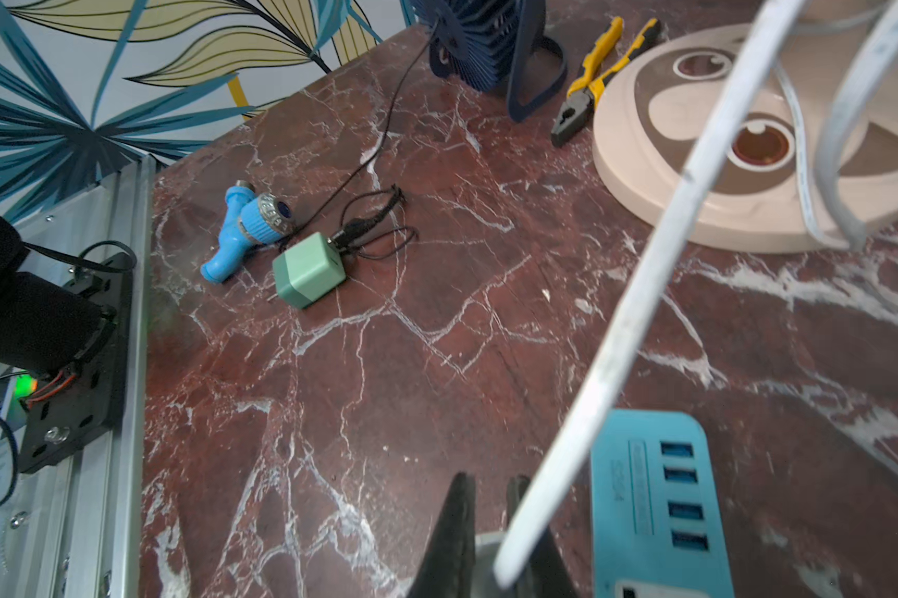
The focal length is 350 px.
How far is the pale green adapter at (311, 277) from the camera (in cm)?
27.6
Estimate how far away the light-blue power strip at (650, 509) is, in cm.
13.9
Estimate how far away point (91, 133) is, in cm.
45.9
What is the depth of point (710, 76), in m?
0.265
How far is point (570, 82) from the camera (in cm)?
35.5
